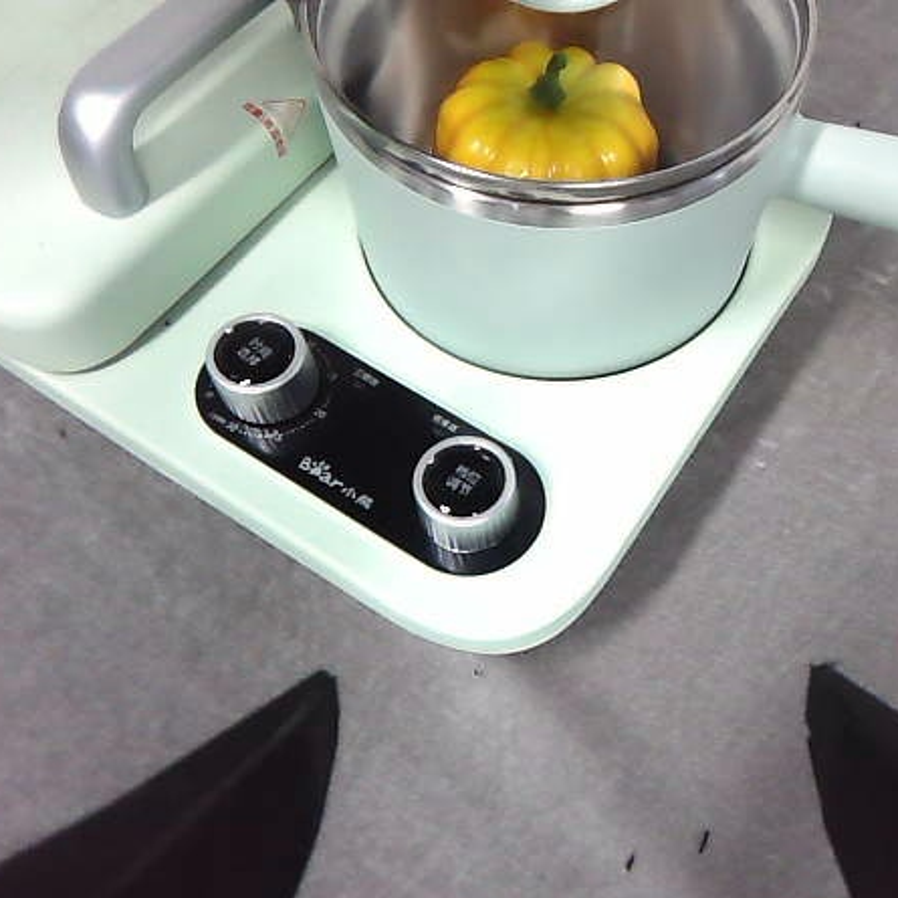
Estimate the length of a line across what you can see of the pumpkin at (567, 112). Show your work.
Physical size ≈ 7.3 cm
Edge pixels: (443, 101), (650, 120)
Size in pixels = √((650 − 443)² + (120 − 101)²) = 208 px
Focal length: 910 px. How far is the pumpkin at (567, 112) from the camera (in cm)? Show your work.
Depth = focal length × physical size / size in pixels = 910 × 7.3 / 208 = 31.9 cm
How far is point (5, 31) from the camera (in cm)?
35.4
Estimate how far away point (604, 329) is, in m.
0.31
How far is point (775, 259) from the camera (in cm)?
35.5
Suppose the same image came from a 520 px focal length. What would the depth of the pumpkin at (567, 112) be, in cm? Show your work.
Depth = focal length × physical size / size in pixels = 520 × 7.3 / 208 = 18.2 cm
